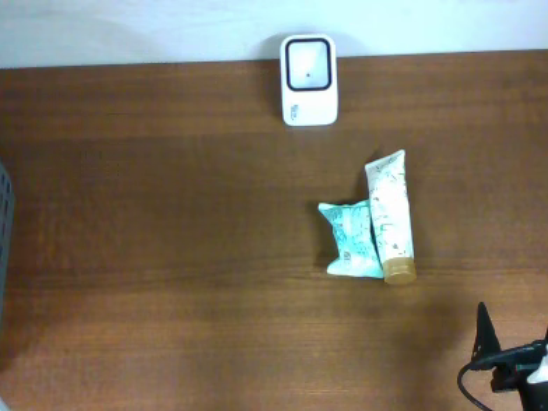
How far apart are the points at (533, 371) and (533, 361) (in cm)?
1.1
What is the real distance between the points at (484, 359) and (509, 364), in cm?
2.7
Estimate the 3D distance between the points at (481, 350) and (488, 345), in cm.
0.9
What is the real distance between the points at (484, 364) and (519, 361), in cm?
3.9
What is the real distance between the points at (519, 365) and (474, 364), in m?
0.057
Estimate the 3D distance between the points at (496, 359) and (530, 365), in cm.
3.5
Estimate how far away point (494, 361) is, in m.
0.714
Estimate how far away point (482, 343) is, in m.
0.715
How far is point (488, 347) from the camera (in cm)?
70.9
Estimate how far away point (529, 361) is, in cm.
70.0
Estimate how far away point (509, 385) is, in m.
0.730
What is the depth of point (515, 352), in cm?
70.4
